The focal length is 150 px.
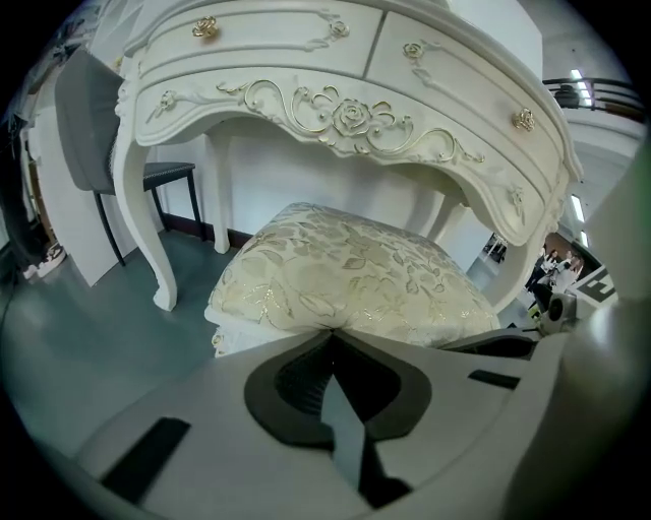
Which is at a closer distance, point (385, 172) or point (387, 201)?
point (385, 172)

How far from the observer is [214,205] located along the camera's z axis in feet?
1.83

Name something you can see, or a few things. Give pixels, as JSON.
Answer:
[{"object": "grey chair", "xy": [92, 121]}, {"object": "curved table leg", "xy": [153, 233]}]

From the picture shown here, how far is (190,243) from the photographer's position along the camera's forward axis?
2.237 ft

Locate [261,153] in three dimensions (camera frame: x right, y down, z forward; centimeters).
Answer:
(-24.7, -40.6, 49.9)

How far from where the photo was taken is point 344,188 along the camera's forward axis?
0.57 metres

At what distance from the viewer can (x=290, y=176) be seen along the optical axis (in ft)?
1.81

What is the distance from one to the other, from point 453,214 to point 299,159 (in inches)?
23.86

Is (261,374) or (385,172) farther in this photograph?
(385,172)

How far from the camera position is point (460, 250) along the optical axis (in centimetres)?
67.8

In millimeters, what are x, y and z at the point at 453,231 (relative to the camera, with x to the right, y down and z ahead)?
(498, -110, 498)

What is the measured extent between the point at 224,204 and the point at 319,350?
743mm

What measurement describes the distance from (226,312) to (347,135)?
8.34 inches

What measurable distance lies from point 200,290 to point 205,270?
11.7 cm

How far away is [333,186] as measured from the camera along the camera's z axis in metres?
0.57

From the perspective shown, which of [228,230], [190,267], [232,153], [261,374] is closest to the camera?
[261,374]

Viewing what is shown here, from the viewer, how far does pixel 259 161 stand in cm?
51.8

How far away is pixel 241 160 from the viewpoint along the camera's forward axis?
51.3cm
